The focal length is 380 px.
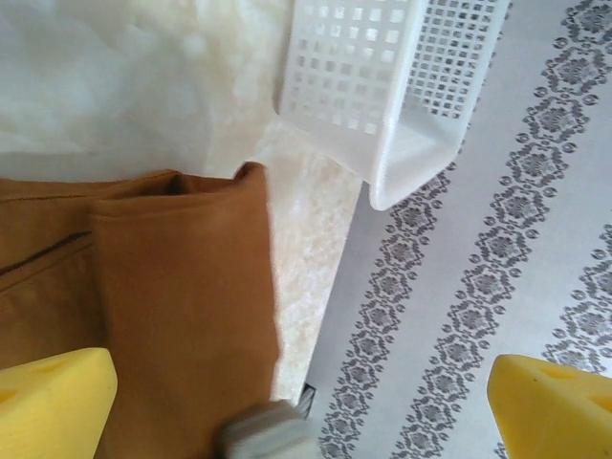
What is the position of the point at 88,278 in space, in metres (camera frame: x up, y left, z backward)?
(-0.023, 0.104, -0.184)

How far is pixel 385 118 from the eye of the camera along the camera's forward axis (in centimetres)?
21.7

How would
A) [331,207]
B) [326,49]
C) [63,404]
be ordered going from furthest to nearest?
[331,207] → [326,49] → [63,404]

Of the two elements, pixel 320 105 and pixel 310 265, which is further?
pixel 310 265

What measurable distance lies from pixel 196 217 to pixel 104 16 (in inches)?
3.83

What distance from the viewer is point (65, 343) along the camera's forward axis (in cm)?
18.4

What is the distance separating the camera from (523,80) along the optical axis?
1.622 ft

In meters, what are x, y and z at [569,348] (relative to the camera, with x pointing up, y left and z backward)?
(-0.159, -0.370, -0.510)

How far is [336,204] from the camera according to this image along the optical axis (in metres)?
0.48

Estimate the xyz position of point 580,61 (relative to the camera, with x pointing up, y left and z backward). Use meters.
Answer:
(0.213, -0.350, -0.463)

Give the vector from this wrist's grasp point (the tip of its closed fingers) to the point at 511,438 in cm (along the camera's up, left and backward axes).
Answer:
(-1.4, -4.8, 0.7)

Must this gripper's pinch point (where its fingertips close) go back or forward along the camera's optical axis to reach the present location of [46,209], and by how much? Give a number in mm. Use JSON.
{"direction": "forward", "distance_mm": 66}

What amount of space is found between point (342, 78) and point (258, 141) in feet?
0.27

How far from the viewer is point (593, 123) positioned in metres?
0.47

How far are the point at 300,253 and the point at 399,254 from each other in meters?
0.23

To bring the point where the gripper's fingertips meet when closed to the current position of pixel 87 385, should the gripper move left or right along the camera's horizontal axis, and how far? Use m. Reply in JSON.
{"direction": "left", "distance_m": 0.049}

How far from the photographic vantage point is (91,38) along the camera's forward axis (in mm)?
159

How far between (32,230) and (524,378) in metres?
0.18

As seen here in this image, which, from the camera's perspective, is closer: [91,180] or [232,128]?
[91,180]

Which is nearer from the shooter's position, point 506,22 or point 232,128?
point 232,128

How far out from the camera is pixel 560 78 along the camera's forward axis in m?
0.47

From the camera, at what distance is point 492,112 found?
0.52 meters

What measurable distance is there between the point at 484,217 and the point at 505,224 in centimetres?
2.9

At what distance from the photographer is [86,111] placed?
0.17 meters

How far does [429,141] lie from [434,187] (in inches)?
4.57

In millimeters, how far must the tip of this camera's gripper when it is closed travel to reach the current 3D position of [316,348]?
633

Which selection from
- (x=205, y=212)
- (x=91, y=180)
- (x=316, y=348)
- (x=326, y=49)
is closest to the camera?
(x=205, y=212)
